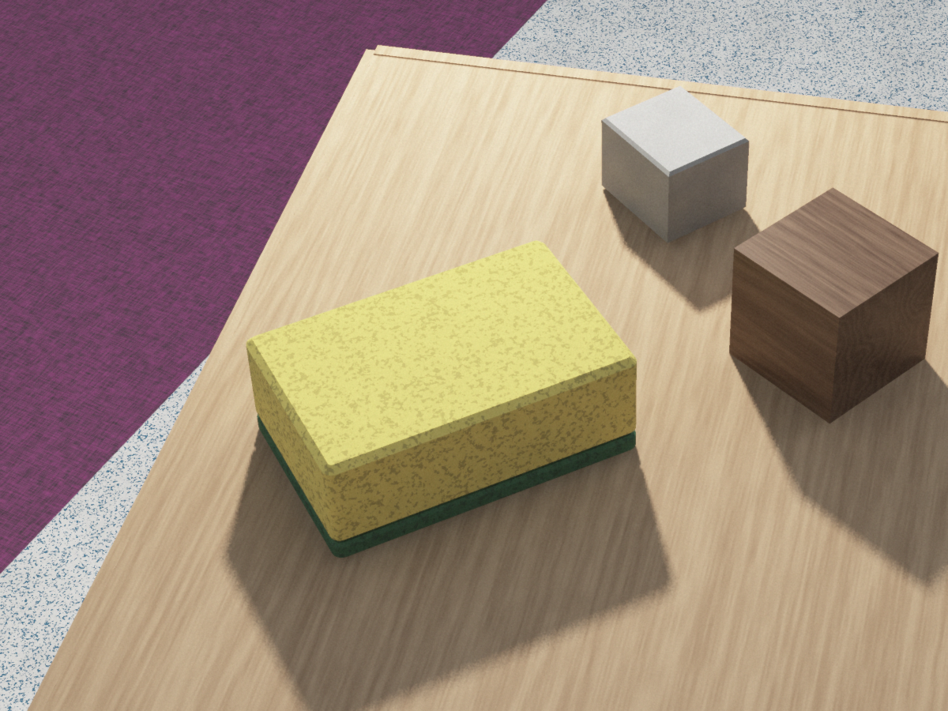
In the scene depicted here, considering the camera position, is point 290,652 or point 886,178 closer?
point 290,652

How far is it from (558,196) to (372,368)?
0.136 meters

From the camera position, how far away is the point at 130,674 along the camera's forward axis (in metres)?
0.587

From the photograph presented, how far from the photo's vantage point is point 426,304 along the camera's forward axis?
0.637m

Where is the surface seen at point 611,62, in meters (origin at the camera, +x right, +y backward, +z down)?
(0.103, -1.659, -0.220)

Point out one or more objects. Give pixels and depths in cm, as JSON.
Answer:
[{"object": "sponge", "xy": [442, 396], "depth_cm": 60.9}]

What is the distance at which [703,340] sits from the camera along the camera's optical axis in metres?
0.673

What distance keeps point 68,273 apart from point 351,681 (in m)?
2.087

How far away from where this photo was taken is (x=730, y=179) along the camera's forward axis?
0.706 meters

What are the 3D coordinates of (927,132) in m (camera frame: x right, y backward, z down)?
(0.153, -0.745, -0.075)

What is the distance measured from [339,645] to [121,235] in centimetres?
211.8

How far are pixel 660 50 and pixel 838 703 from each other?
1145 mm

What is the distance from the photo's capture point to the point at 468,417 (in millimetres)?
602

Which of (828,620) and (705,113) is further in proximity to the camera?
(705,113)

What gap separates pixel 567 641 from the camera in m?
0.589

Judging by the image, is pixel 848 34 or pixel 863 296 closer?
pixel 863 296

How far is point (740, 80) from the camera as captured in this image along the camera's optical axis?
64.38 inches

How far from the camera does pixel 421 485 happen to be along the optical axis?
60.8cm
